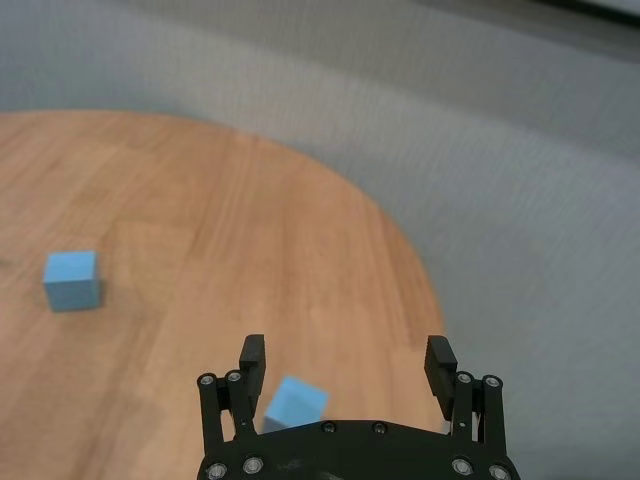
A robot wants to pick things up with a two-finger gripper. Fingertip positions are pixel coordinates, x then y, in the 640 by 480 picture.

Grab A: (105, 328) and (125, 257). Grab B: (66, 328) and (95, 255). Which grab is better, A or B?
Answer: B

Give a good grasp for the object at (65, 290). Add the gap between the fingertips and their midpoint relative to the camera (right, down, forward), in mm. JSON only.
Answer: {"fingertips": [[34, 292], [115, 285]], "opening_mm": 53, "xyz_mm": [-181, 35, 291]}

